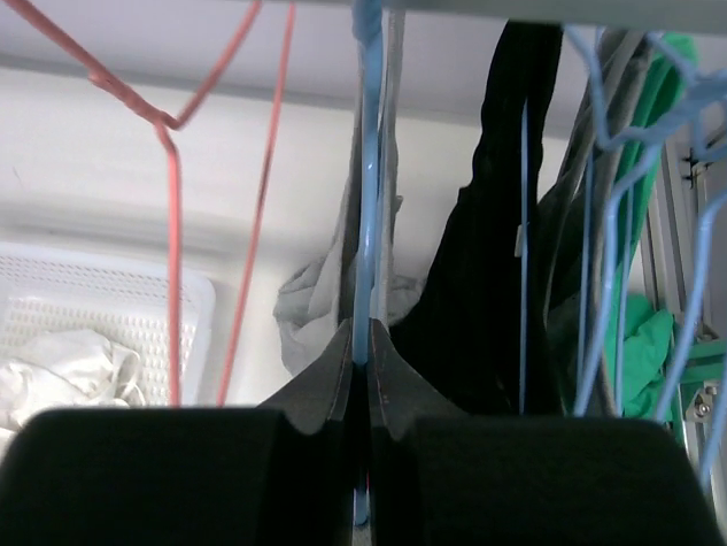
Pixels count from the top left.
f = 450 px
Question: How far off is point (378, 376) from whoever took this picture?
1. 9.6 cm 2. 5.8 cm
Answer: 1

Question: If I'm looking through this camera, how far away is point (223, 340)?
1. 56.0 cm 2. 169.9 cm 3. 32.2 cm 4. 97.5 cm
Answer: 1

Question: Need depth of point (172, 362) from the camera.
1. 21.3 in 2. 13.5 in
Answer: 1

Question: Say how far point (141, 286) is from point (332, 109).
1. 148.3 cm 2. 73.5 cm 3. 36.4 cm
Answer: 3

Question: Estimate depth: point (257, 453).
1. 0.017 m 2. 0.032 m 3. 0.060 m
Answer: 2

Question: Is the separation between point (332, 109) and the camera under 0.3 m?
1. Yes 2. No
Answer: 2

